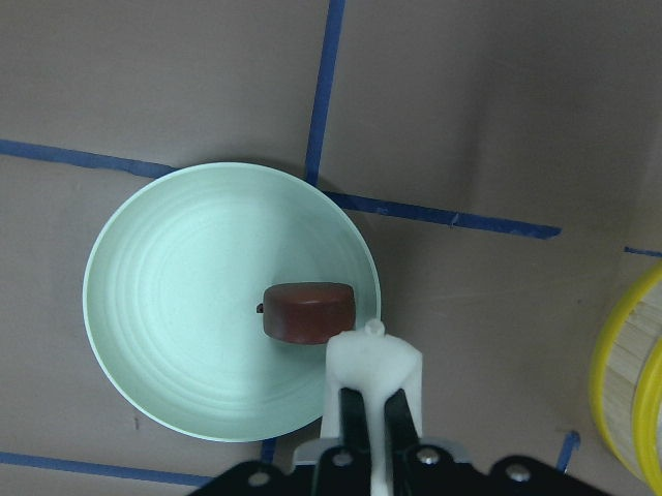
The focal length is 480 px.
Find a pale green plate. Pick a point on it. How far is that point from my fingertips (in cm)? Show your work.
Where the fingertips would meet: pixel (371, 421), depth ≈ 16.0 cm
Pale green plate: pixel (184, 260), depth ≈ 33.5 cm
Ahead = object depth − fingertip depth = 33.5 − 16.0 = 17.5 cm
Right of the fingertips ≈ -11.6 cm
Down from the fingertips ≈ -5.0 cm
Straight-line distance = √(ahead² + right² + down²) = √(17.5² + (-11.6)² + (-5.0)²) = 21.6 cm
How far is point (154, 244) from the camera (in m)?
0.329
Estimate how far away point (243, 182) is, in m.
0.315
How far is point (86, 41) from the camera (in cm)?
30.7
